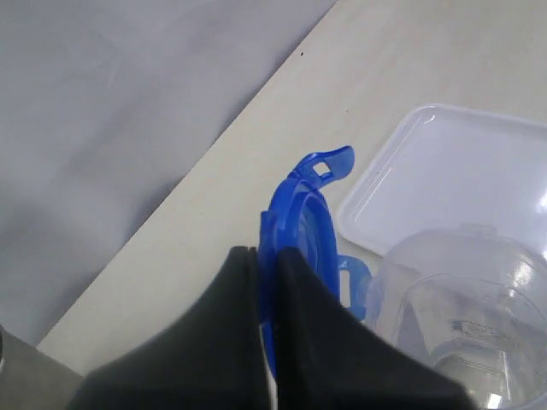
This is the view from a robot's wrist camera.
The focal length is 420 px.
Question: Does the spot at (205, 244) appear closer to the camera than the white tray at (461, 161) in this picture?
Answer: No

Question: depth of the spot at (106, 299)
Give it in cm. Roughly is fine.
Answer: Approx. 50 cm

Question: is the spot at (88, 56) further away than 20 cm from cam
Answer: Yes

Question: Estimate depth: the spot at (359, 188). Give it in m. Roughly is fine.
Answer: Approx. 0.44 m

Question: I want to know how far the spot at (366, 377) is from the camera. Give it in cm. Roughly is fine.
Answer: Approx. 6 cm

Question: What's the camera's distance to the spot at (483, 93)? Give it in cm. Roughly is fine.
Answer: Approx. 46 cm

